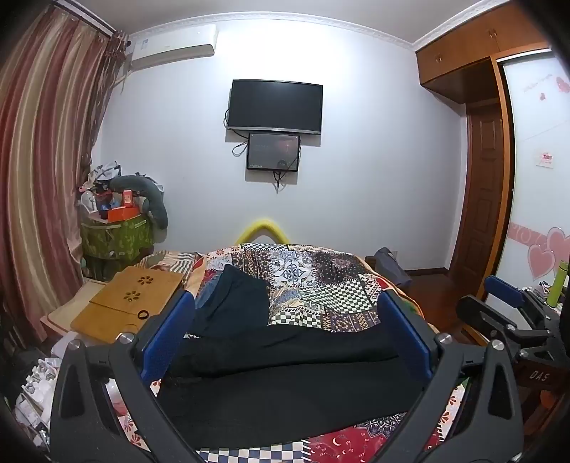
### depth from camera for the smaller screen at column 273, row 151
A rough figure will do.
around 158 cm

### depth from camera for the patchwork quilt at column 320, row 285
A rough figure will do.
around 89 cm

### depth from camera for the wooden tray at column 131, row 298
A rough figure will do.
around 66 cm

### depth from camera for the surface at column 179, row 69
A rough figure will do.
around 136 cm

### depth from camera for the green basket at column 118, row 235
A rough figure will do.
around 124 cm

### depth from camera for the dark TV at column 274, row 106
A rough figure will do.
around 149 cm

